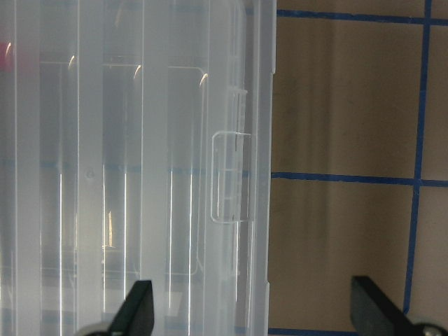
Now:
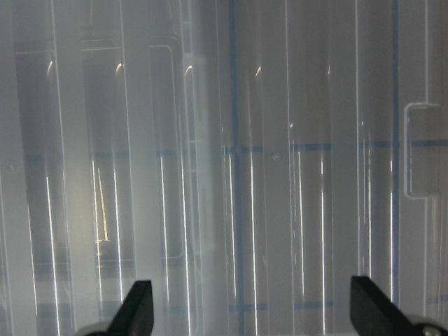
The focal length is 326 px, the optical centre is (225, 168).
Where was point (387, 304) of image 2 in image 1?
on the gripper
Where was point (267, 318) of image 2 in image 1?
out of view
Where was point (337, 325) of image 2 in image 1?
out of view
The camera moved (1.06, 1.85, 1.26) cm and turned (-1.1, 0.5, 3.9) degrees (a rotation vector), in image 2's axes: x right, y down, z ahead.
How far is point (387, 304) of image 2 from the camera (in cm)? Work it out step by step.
Same point in image 1: it moves with the camera, so can't triangulate
Depth by eye ≈ 11.8 cm
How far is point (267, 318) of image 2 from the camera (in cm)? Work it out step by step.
Same point in image 1: out of view, so can't triangulate
Depth by eye ≈ 49.5 cm
